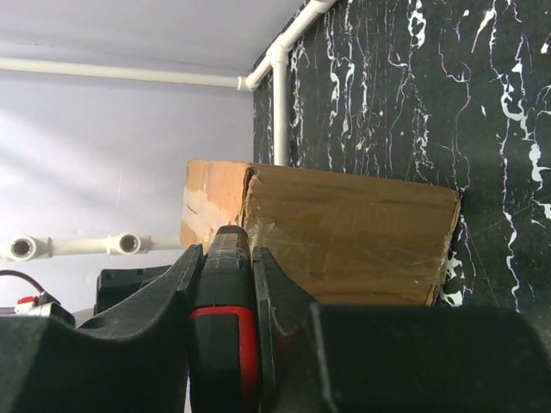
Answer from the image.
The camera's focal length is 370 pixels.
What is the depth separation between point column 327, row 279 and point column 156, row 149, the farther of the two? 59.2 cm
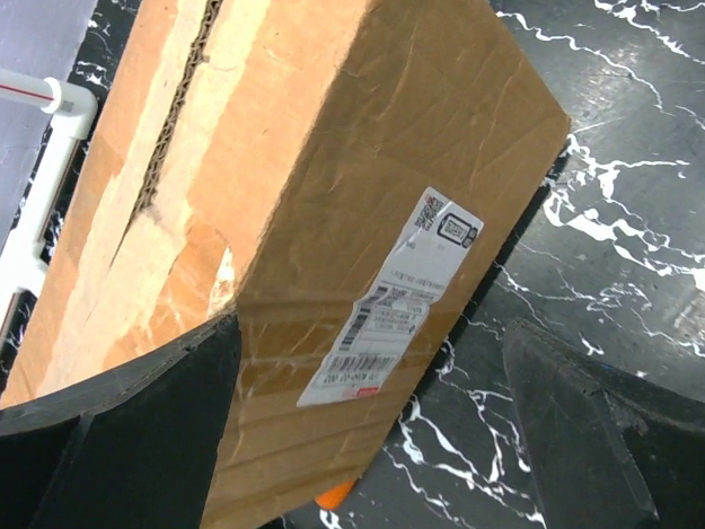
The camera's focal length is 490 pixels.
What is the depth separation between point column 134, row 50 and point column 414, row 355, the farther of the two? 9.1 cm
